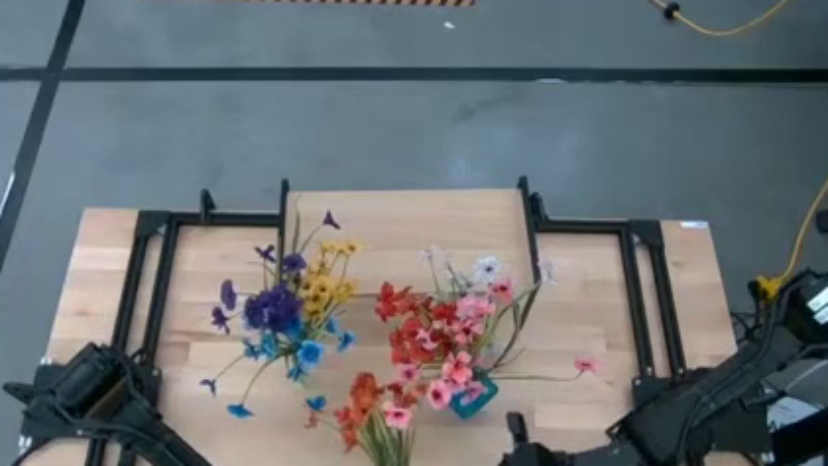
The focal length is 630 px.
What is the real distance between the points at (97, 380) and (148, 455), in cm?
10.2
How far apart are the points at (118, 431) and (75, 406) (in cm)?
6.7
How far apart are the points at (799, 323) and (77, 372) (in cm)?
81.4
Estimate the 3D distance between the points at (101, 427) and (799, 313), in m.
0.782
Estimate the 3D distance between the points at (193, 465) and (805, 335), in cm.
71.1
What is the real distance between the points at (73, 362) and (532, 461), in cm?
53.3
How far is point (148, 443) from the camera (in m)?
0.652
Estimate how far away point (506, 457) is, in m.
0.819
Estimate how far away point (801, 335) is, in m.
0.732
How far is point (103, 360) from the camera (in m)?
0.677
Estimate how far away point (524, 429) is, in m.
0.833
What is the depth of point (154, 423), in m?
0.655
